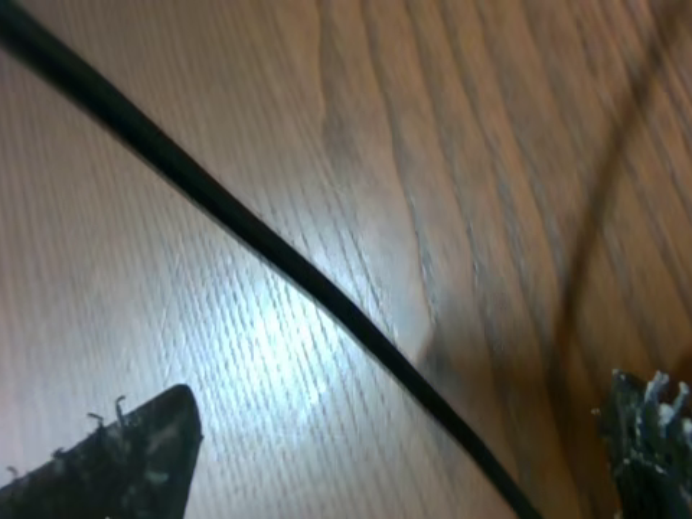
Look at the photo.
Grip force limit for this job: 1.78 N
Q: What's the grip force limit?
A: 1.78 N
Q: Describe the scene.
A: A thin black cable runs diagonally across a brown surface with visible wood grain. Two dark, frayed-looking gripper tips show at the bottom corners. A bright patch of light reflects off the surface, and a soft shadow falls on the right.
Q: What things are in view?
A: A black cable, a brown wood-grain surface and two worn, dark gripper tips.
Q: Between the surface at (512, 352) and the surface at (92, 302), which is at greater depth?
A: the surface at (92, 302)
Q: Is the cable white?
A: No, it's black.
